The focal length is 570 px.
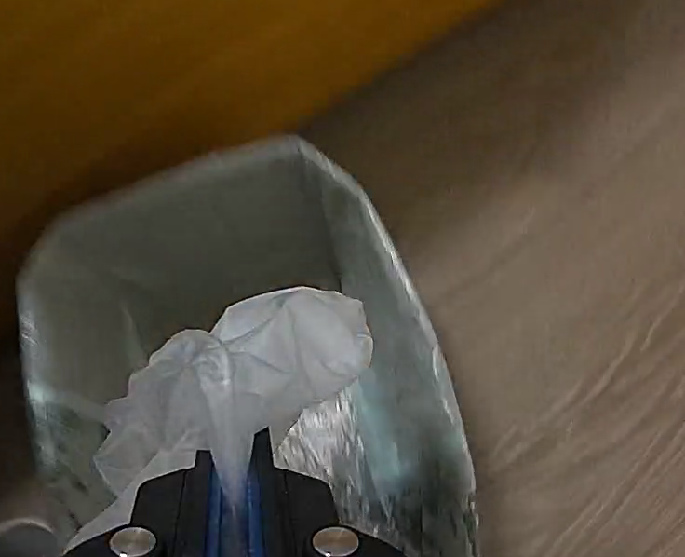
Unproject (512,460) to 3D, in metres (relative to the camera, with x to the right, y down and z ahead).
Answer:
(0.129, 0.131, 0.395)

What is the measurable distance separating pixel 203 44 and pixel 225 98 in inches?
2.48

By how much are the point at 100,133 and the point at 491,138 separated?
1.054 ft

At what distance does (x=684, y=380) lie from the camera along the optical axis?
1.330 ft

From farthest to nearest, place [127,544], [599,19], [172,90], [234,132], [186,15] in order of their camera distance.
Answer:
1. [599,19]
2. [234,132]
3. [172,90]
4. [186,15]
5. [127,544]

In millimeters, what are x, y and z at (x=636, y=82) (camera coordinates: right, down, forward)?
(300, -190, 494)

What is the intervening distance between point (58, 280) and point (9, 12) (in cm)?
16.9

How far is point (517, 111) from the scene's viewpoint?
0.487 metres

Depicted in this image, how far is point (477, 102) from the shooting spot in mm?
491

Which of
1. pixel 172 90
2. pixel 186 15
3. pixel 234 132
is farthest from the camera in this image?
pixel 234 132

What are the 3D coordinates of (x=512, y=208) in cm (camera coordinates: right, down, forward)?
(14.2, -5.7, 45.8)

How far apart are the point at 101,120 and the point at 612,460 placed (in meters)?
0.432

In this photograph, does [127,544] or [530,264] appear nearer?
[127,544]

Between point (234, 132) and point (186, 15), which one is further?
point (234, 132)

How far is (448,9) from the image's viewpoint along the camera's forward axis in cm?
45.7

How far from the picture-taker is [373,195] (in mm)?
467

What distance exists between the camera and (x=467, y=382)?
416 mm

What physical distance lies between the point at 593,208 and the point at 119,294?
38.4cm

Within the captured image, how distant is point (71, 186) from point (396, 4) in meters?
0.276

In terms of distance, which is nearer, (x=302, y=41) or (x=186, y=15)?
(x=186, y=15)

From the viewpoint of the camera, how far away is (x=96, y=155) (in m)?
0.340

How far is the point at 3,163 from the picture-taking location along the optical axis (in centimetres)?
28.7

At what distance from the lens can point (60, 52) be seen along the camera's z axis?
9.84 inches
